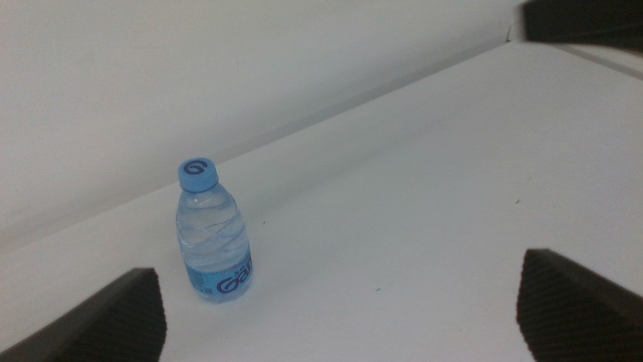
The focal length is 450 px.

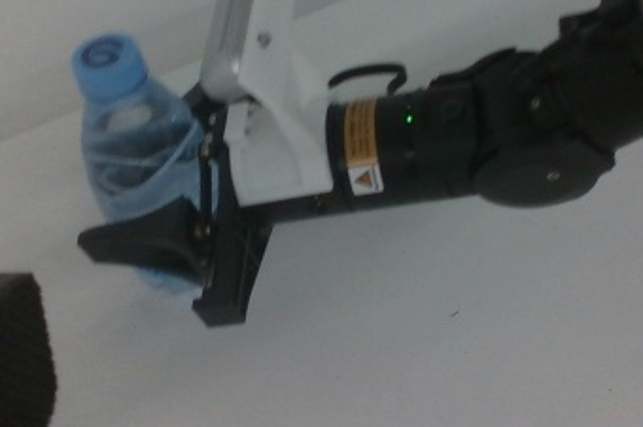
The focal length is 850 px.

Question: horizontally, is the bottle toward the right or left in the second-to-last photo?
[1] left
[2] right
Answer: [1]

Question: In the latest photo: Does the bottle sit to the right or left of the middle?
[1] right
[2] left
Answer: [2]

